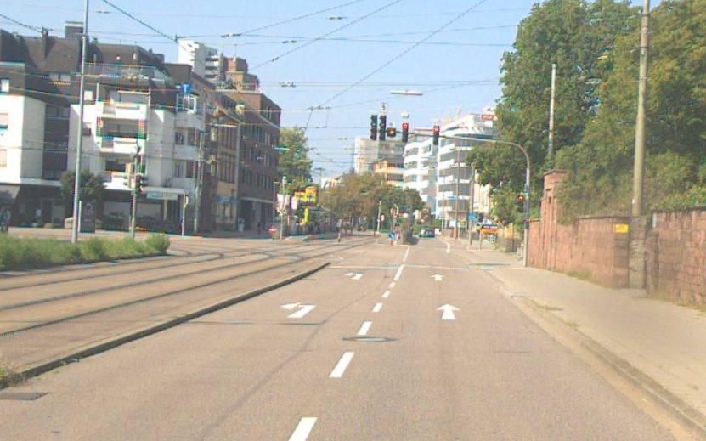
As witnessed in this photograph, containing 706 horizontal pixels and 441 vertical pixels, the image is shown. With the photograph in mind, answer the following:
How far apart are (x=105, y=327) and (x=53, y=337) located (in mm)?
2232

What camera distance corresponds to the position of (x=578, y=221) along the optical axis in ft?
149

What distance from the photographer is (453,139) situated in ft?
201

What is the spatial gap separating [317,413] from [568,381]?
350 cm

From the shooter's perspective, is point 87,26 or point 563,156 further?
point 563,156

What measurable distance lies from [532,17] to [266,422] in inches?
2555

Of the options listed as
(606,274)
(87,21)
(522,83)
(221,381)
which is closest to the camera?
(221,381)

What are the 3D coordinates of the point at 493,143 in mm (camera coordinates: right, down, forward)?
(7374, -3887, 72048)

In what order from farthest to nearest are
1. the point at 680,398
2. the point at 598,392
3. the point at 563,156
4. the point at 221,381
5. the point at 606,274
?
the point at 563,156 > the point at 606,274 > the point at 221,381 > the point at 598,392 > the point at 680,398

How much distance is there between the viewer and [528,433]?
1023 centimetres

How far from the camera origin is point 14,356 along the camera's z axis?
50.8 ft

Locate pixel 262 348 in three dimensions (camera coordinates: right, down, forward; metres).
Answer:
(-1.16, 1.57, 17.86)

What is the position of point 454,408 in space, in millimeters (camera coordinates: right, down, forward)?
(868, 1532, 11697)

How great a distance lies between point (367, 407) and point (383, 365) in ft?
12.8

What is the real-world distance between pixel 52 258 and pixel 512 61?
4115 cm

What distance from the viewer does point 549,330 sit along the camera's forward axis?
70.8 feet

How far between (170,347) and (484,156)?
55.9 m

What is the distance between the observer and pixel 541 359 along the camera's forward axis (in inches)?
655

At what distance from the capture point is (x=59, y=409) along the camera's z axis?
11.6m

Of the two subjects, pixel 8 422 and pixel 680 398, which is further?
pixel 680 398

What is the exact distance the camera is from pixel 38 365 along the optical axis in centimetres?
1453

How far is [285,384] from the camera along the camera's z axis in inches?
537

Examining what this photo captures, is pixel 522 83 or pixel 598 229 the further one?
pixel 522 83
